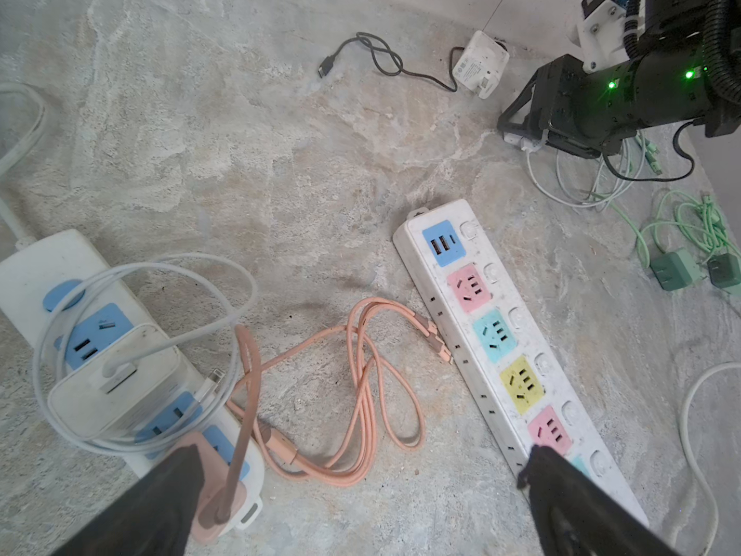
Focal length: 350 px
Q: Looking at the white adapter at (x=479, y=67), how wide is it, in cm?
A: approx. 5.4 centimeters
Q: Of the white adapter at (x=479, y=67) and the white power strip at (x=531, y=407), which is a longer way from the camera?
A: the white adapter
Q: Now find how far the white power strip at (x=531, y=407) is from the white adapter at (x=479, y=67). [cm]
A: approx. 35.6 centimeters
